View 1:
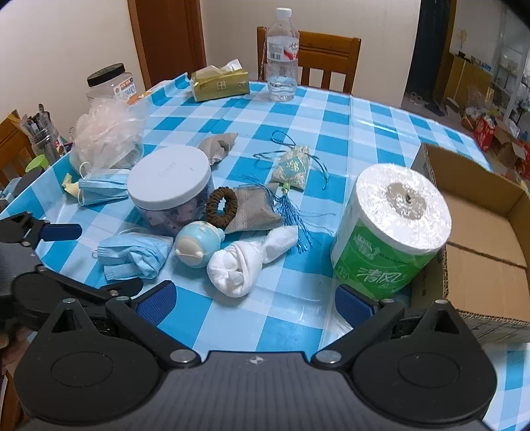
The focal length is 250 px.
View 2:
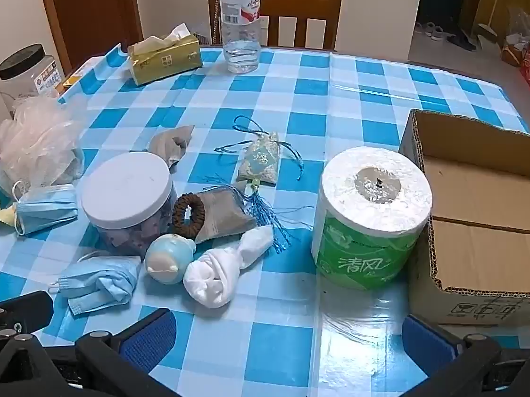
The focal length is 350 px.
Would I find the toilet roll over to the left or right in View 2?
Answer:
right
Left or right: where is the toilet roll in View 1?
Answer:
right
